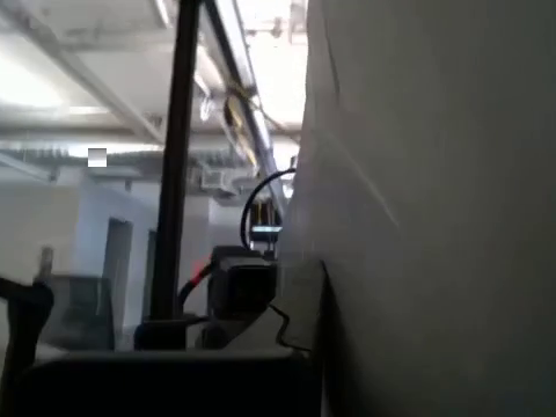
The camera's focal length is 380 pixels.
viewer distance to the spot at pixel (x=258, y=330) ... 65 mm
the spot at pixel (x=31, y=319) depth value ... 733 mm
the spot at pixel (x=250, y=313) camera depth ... 338 mm
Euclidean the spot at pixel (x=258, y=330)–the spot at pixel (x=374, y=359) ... 22 mm
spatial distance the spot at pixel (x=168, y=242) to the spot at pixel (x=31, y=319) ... 340 mm
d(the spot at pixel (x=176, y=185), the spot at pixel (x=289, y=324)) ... 618 mm
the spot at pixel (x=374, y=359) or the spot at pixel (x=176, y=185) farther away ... the spot at pixel (x=176, y=185)
